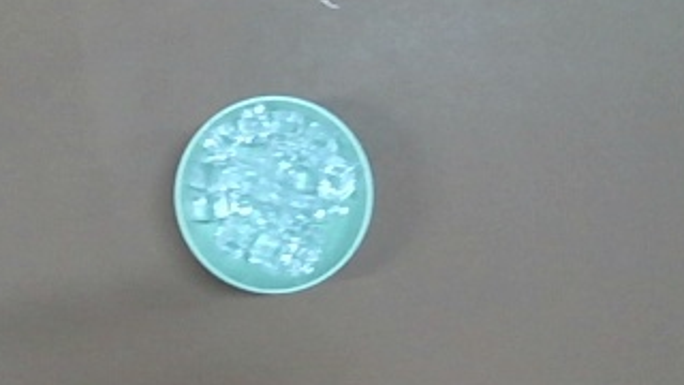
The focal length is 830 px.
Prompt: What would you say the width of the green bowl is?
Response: 137 mm

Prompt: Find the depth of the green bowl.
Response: 585 mm

